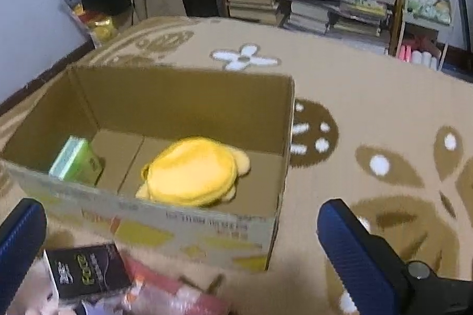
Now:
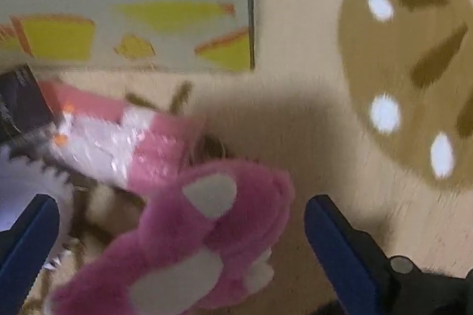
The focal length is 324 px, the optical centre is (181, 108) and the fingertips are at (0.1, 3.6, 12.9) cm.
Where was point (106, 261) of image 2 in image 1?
out of view
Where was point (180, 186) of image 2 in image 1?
out of view
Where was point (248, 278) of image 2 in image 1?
out of view
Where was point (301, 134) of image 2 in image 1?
[291, 312]
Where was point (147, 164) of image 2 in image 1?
out of view
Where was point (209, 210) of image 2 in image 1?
out of view
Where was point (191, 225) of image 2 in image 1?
out of view
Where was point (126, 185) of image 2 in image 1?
out of view
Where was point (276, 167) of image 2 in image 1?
out of view
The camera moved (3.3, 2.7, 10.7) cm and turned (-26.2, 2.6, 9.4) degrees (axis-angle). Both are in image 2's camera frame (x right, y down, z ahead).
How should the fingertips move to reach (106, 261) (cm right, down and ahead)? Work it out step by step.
Match in image 1: out of view, so can't triangulate
Depth by eye ≈ 11.5 cm
Right of the camera ≈ -3.0 cm
Down from the camera ≈ 6.0 cm
From the fingertips = (right, down, depth) - fingertips = (-3.0, 6.0, 11.5) - (0.1, 3.6, 12.9) = (-3.1, 2.4, -1.4) cm
Would closing now pinch that exact spot? no
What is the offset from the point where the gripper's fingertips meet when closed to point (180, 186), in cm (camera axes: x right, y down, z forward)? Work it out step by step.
Match in image 1: out of view, so can't triangulate
Depth by eye ≈ 11.6 cm
Right of the camera = (x - centre x) * depth / focal length = (180 - 181) * 11.6 / 324 = 0.0 cm
Down from the camera = (y - centre y) * depth / focal length = (186 - 108) * 11.6 / 324 = 2.8 cm
From the fingertips = (right, down, depth) - fingertips = (0.0, 2.8, 11.6) - (0.1, 3.6, 12.9) = (-0.1, -0.8, -1.3) cm
Would closing now pinch that exact spot? maybe
